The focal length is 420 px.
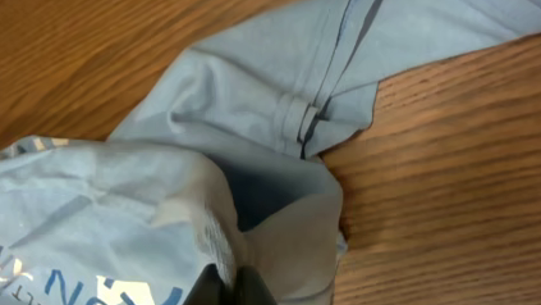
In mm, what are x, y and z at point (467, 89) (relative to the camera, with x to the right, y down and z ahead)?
(104, -34, 231)

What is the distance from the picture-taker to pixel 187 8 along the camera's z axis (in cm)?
27.4

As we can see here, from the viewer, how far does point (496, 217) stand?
0.234 meters

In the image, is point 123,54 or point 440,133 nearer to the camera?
point 440,133

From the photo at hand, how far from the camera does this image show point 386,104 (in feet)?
0.800

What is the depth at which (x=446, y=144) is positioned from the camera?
237mm

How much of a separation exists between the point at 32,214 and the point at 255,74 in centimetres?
21.3

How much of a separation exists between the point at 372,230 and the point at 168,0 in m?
0.200

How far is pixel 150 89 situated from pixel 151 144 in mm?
42

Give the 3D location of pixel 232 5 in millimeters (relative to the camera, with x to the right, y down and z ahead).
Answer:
(-25, -95, 264)

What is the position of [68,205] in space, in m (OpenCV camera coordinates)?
(-0.153, 0.040, 0.300)

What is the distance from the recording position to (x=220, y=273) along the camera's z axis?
87mm

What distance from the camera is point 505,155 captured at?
230 mm

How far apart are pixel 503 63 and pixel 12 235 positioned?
14.46 inches

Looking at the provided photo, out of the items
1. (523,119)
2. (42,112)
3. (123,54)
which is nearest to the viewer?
(523,119)

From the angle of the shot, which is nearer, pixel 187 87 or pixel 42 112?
pixel 187 87

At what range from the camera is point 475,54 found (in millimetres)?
229

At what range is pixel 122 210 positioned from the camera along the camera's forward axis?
0.285m

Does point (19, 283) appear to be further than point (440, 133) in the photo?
Yes

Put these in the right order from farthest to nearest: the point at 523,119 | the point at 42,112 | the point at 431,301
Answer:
the point at 42,112, the point at 431,301, the point at 523,119

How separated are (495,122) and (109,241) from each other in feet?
0.848

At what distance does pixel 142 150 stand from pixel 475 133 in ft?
0.652

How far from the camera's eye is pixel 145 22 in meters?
0.284
